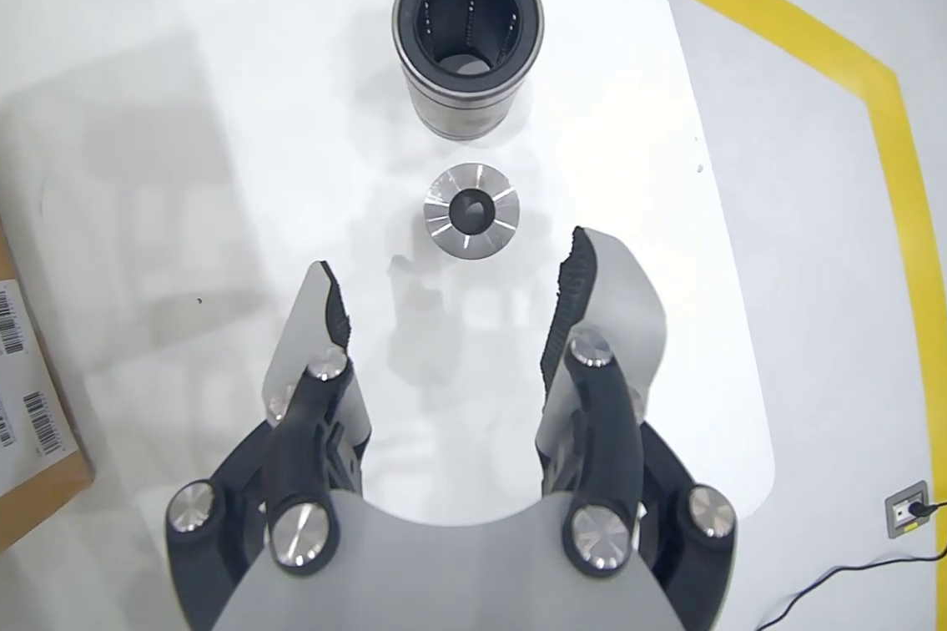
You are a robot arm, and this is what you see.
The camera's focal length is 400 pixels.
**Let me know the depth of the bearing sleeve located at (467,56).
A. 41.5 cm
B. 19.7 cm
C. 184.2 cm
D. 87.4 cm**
B

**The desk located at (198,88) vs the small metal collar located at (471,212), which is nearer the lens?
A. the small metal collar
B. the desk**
A

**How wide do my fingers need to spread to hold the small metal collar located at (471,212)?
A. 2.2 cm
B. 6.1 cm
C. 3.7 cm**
C

